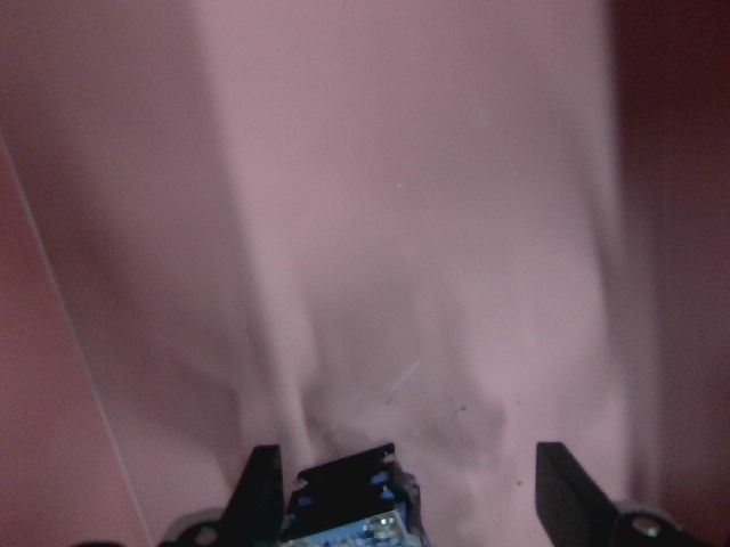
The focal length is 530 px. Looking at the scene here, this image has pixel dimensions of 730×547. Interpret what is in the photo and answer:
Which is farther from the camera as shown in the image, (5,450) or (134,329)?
(134,329)

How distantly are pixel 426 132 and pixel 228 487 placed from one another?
3.96 inches

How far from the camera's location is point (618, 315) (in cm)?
15.0

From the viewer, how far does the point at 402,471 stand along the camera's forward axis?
15.7 centimetres

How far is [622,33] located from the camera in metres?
0.129

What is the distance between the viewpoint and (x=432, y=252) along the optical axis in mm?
146

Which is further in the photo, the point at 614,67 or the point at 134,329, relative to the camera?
the point at 134,329

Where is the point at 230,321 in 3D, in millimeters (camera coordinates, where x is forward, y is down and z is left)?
(153, 13, 39)

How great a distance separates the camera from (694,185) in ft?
0.458

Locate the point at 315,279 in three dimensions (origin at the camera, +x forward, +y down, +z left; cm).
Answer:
(14.9, 0.1, 1.4)

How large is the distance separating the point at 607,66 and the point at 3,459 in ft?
0.587

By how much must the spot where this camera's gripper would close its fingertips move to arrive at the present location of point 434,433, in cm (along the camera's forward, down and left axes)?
(0.2, -0.9, -0.8)

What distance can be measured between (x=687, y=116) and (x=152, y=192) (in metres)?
0.141

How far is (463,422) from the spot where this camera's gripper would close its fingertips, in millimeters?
22

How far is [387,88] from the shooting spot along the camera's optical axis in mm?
134

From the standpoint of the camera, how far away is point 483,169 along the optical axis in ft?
0.456

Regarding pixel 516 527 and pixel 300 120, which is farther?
pixel 516 527

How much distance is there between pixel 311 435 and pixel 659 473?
0.110 meters

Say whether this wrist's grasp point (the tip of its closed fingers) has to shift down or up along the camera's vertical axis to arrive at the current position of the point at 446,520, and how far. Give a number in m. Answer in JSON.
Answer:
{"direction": "down", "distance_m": 0.022}

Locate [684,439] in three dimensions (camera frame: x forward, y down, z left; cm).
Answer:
(16.2, 5.0, -9.8)

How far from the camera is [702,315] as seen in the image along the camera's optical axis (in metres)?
0.150

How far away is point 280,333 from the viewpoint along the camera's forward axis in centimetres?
15.4

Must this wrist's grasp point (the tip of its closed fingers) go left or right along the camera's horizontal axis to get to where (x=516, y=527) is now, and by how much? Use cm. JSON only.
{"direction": "right", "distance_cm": 3.7}

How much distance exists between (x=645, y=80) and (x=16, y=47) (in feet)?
0.517

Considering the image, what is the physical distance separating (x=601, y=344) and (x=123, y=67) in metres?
0.149
